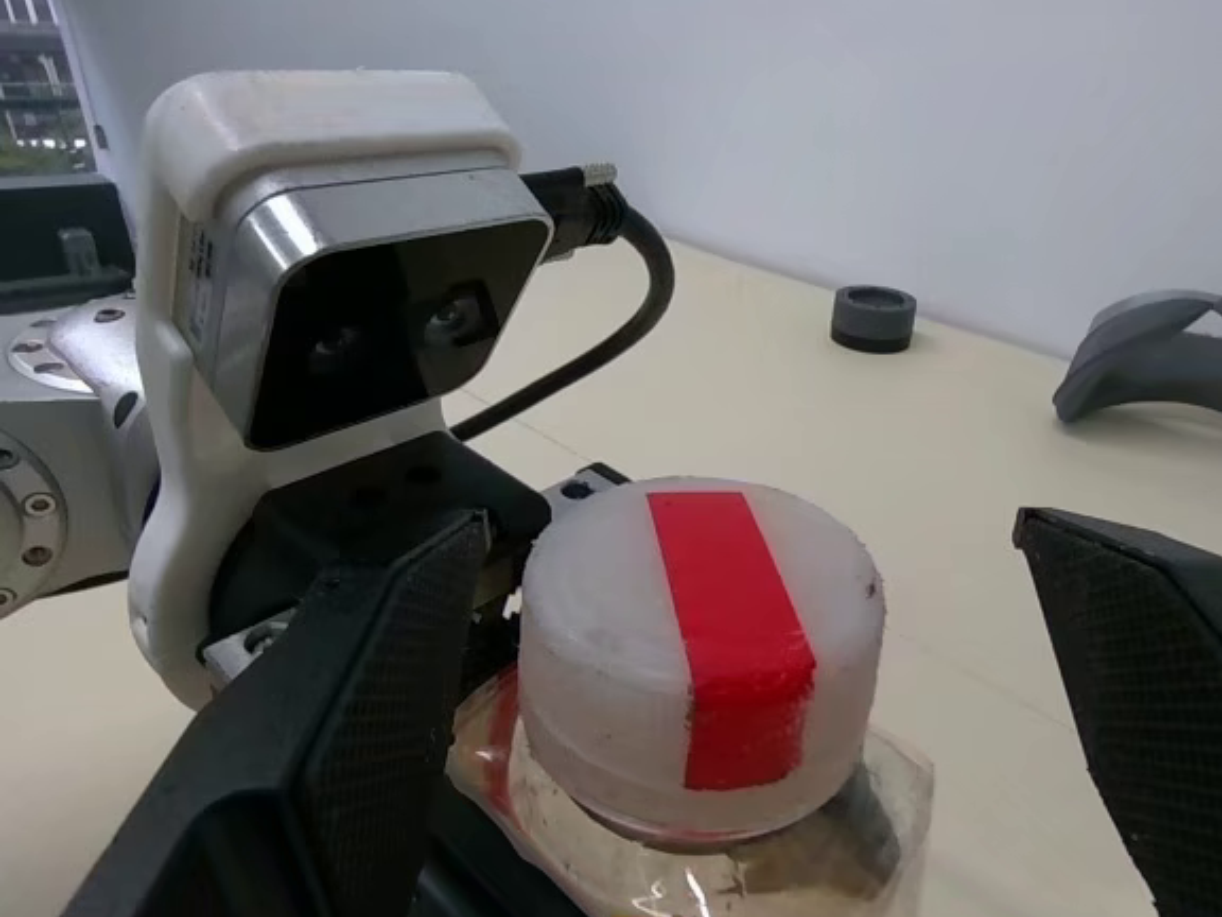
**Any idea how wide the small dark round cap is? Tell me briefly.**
Best guess: 5.7 centimetres.

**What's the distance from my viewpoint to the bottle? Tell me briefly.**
About 8.7 centimetres.

